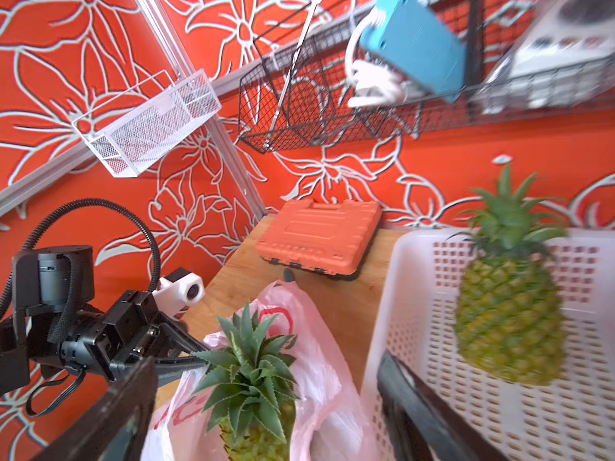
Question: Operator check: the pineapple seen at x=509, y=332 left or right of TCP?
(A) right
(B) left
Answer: A

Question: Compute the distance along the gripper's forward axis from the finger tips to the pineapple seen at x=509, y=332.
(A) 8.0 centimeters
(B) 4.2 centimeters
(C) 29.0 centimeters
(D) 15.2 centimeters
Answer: D

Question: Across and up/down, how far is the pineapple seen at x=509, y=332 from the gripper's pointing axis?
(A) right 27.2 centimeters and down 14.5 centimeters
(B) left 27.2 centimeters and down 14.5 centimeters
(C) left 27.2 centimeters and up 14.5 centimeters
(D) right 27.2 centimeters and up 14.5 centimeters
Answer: A

